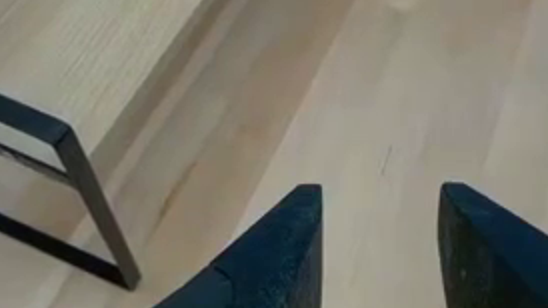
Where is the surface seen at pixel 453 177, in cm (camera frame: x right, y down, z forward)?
(12.6, 1.6, 45.2)

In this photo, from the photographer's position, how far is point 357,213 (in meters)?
0.438

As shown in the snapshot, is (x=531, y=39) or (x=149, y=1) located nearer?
(x=149, y=1)

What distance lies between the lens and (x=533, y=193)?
1.461 ft

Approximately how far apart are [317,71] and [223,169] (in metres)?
0.110

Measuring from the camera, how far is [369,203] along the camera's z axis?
44.2 cm

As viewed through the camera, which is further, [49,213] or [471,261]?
[49,213]

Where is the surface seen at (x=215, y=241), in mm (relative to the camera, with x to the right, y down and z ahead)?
(-37, 55, 428)

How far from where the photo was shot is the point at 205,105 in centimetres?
48.1

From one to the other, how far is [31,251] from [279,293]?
38.9 centimetres

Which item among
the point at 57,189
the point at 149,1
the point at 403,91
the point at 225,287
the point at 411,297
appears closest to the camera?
the point at 225,287

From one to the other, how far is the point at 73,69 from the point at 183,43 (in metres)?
0.055

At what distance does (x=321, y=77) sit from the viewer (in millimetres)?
495

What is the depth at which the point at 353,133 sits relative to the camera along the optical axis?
1.541ft

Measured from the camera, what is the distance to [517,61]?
0.504m

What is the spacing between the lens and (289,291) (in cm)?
7.0

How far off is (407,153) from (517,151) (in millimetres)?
81

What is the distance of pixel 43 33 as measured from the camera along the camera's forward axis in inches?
12.85

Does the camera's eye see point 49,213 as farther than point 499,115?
No

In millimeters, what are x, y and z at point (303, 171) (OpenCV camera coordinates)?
(21, 11, 454)

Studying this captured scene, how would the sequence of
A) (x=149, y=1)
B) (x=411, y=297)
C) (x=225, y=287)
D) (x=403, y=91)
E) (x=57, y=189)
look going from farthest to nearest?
(x=403, y=91), (x=57, y=189), (x=411, y=297), (x=149, y=1), (x=225, y=287)

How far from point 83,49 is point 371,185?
218 mm

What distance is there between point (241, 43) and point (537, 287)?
45.7cm
